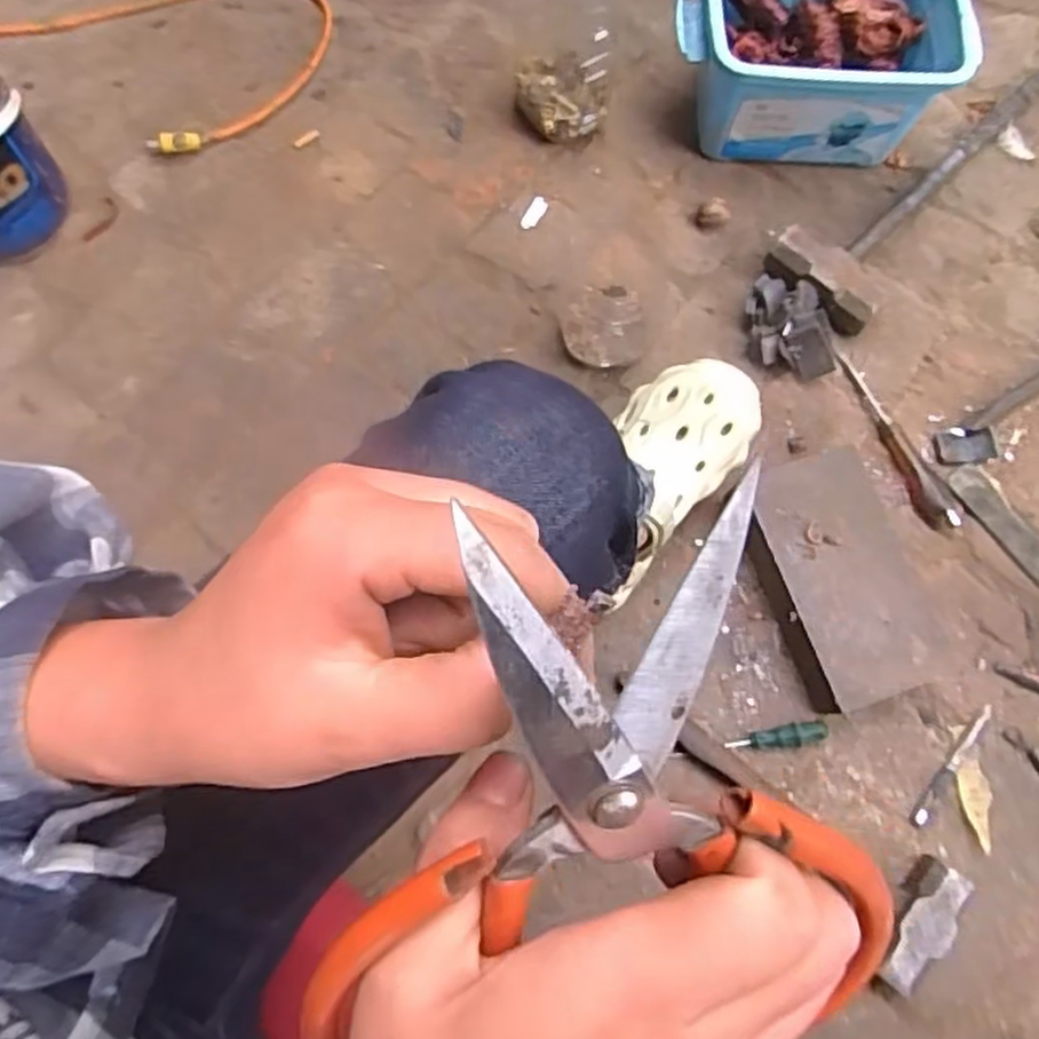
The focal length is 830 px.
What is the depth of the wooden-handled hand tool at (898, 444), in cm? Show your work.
Opposite edges: (834, 349), (955, 531)
Actual size across the line of sight ≈ 21.3 cm
Size in the image = √((955 - 834)² + (531 - 349)²) = 219 px
Distance = focal length × actual size / size in the image = 830 × 21.3 / 219 = 80.7 cm
